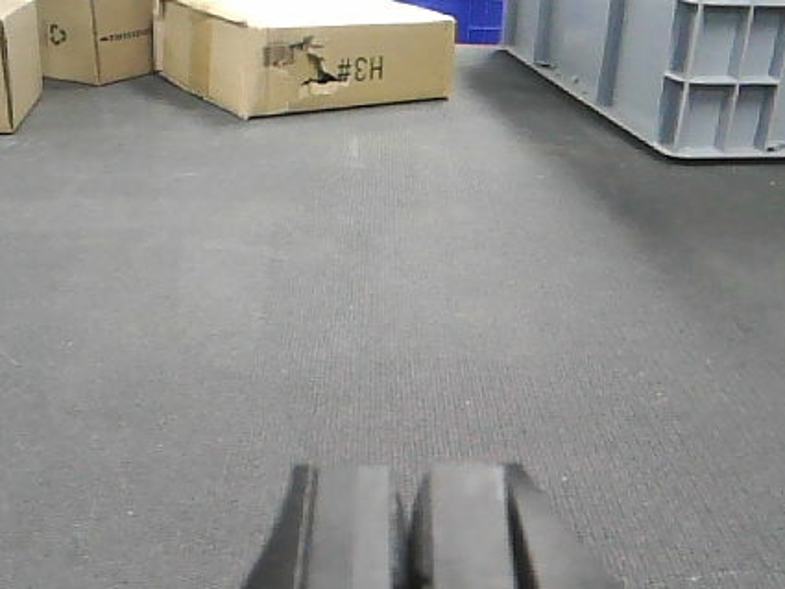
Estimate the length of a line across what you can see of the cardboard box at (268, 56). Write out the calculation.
True size ≈ 32.4 cm
Opposite edges: (156, 56), (453, 56)
Size in the image = 453 − 156 = 297 px
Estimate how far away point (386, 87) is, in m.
0.93
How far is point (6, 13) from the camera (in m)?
0.77
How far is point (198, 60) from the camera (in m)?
0.92
